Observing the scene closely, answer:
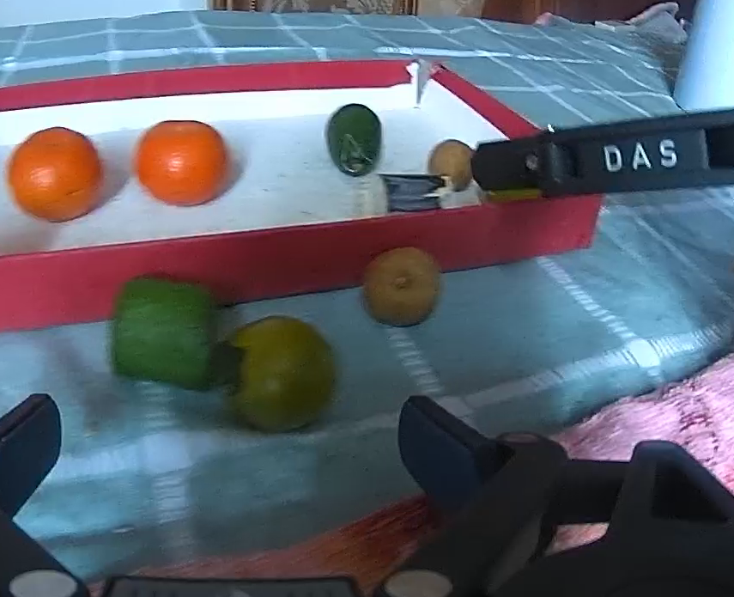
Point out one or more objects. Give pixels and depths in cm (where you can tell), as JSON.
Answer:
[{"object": "brown kiwi", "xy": [401, 285], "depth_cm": 22.2}, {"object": "green fruit", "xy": [162, 334], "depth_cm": 17.8}, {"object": "cloth", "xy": [704, 444]}]

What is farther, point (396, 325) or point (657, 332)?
point (657, 332)

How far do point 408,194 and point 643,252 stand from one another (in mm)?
141

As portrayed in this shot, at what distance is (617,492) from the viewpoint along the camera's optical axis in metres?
0.094

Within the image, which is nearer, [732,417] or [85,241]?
[732,417]

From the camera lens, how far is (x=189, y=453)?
0.562 ft

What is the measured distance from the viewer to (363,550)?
0.462 feet

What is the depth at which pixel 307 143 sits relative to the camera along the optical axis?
355 millimetres

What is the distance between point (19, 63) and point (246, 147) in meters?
0.265

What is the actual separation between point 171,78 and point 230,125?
0.046 meters

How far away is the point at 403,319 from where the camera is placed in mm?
226

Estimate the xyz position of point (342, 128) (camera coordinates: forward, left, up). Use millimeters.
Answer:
(320, 11, 87)

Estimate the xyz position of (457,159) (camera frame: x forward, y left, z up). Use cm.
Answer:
(31.4, -4.7, 6.8)

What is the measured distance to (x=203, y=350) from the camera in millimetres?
180

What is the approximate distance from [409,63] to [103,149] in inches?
8.31

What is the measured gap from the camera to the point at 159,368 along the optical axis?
0.593 ft

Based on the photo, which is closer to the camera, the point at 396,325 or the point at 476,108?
the point at 396,325

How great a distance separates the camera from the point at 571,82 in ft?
1.836
